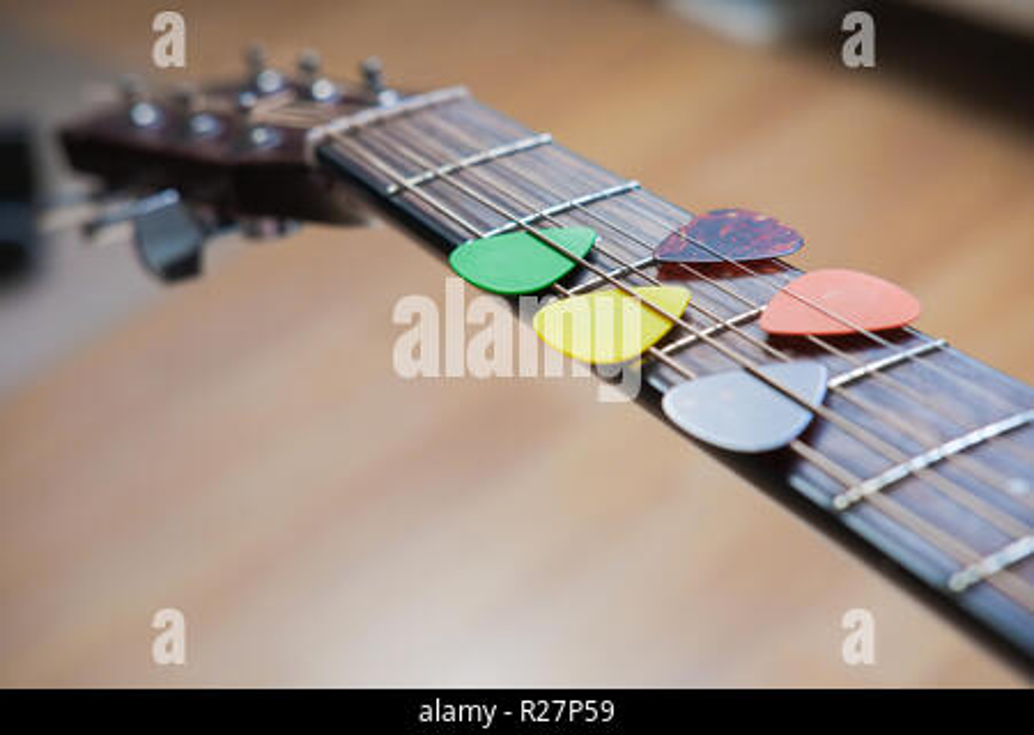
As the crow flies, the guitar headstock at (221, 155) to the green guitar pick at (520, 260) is 0.112 m.
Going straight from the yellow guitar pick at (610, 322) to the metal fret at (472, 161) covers 0.079 m.
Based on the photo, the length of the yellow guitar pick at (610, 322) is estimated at 0.029 m.
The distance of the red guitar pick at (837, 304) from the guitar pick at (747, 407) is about 0.037 m.
